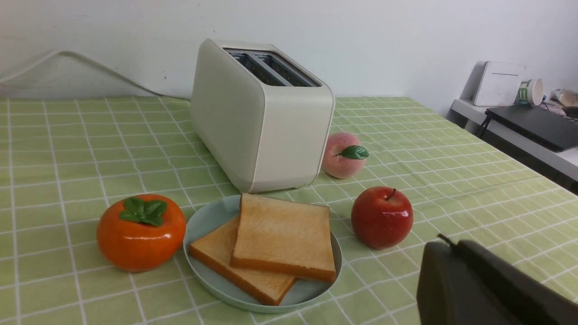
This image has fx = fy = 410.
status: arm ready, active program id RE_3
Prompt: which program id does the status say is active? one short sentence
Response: the active program id is RE_3.

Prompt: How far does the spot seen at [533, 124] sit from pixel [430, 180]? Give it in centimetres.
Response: around 68.4 cm

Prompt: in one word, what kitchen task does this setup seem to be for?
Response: toasting

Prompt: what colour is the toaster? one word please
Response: white

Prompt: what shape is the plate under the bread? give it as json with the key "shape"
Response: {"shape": "round"}

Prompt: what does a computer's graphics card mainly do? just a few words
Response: renders images for display

